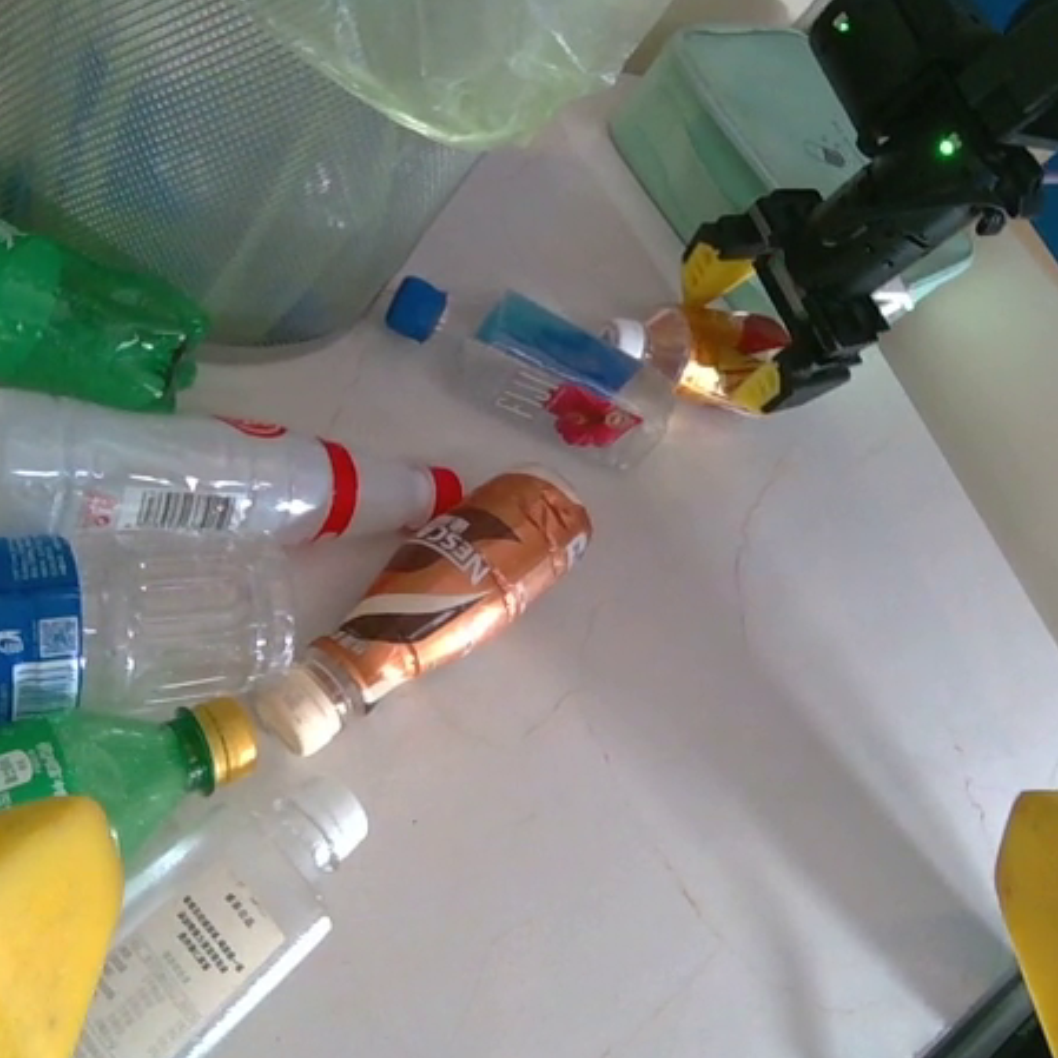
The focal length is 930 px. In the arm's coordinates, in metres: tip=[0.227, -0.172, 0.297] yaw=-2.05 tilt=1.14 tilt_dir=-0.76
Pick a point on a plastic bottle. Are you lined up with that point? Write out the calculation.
Plastic bottle: at (60, 465)
Where the gripper would land if lowered vertically: (137, 1034)
Offset right in the picture ≈ -0.066 m
Offset up in the picture ≈ 0.168 m
Picture right, in the arm's axes = (cos(yaw), sin(yaw)) = (cos(-2.05), sin(-2.05)) = (-0.461, -0.887)
Picture up, in the arm's axes = (-sin(yaw), cos(yaw)) = (0.887, -0.461)
Move = offset right × picture right + offset up × picture up = -0.066 × (-0.461, -0.887) + 0.168 × (0.887, -0.461) = (0.179, -0.019) m
New position = tip + move = (0.227, -0.172) + (0.179, -0.019) = (0.406, -0.191) m
Distance to move = √(0.179² + (-0.019)²) = 0.180 m
Lined up (within 0.02 m)? 0.180 ≥ 0.02, so no
